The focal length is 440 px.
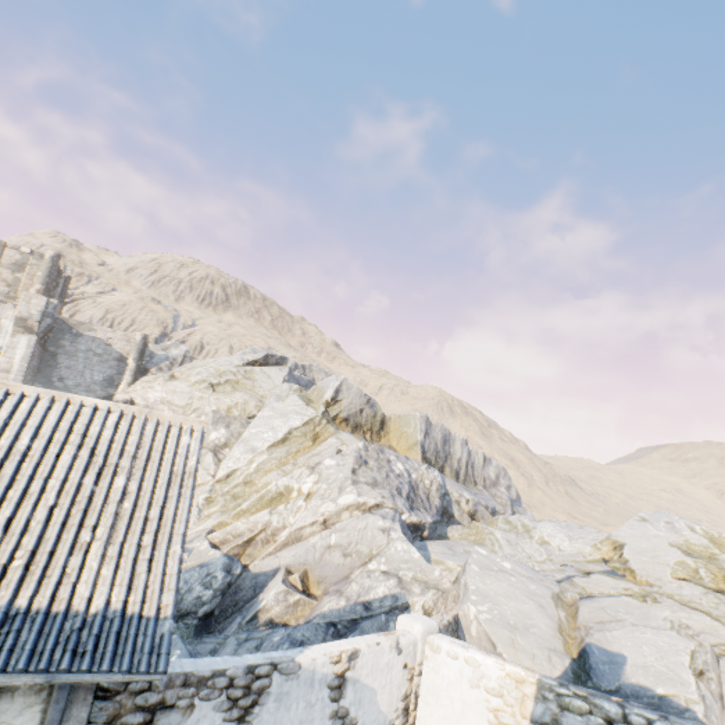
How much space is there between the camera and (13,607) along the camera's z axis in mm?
5005

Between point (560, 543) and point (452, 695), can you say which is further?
point (560, 543)

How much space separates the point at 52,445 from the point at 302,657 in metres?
5.12

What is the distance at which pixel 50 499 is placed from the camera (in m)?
6.00

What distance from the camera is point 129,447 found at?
7.09 m

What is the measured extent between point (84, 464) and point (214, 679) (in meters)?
3.60

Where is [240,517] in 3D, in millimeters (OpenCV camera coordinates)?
(-5666, 7353, 20852)

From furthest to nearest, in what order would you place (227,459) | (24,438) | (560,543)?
(227,459) → (560,543) → (24,438)

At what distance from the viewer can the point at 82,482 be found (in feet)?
20.9

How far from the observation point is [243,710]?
6.48 meters

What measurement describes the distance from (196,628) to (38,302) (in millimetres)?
28831

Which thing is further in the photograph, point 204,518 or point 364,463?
point 204,518

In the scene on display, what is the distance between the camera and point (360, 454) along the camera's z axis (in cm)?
2166

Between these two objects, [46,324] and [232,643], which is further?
[46,324]

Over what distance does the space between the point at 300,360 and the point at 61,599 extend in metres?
74.6

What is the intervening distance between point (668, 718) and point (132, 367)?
39950mm

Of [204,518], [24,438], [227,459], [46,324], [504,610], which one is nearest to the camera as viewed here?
[24,438]

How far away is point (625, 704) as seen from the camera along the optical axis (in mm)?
7159

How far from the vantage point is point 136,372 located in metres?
38.3

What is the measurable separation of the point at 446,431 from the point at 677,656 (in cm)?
2445

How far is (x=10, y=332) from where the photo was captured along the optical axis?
3318 cm

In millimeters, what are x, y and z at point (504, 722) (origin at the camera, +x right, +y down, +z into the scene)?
(2629, 6665, 7806)

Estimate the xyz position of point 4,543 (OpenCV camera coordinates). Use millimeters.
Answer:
(-4300, 2210, 5474)
